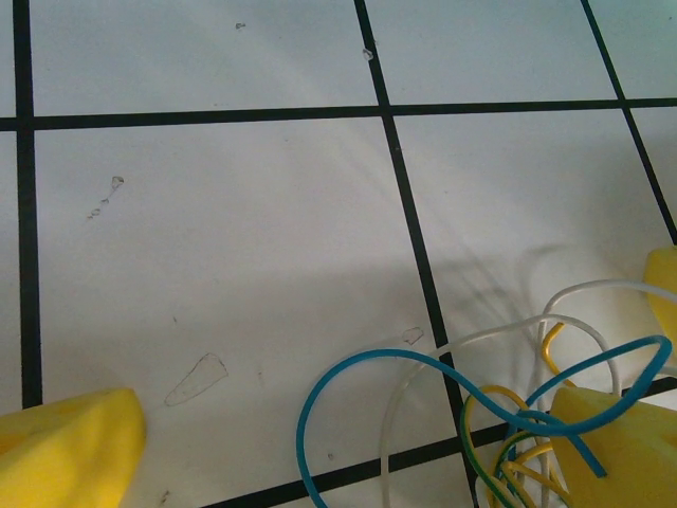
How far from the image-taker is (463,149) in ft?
0.446

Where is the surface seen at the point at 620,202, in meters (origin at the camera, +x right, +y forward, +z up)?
(0.100, 0.146, 0.019)

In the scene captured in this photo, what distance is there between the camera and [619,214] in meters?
0.144

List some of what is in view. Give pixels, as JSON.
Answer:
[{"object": "whitish wire", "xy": [497, 333]}]

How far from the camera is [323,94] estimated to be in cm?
12.9

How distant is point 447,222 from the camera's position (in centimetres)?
12.7

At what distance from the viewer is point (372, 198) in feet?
0.405

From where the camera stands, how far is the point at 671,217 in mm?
150

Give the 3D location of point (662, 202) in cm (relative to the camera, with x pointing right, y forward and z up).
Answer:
(11.9, 15.1, 2.0)

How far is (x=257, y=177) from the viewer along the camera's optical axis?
0.117 m

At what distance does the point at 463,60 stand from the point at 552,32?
4.6cm

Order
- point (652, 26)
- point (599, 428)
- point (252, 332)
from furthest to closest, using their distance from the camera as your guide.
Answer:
point (652, 26), point (252, 332), point (599, 428)

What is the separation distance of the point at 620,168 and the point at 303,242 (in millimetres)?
121

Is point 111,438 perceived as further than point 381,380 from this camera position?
No

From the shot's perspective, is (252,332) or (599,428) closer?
(599,428)

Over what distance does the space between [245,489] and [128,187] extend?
0.261 feet

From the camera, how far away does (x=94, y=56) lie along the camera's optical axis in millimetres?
114

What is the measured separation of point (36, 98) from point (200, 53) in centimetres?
4.5
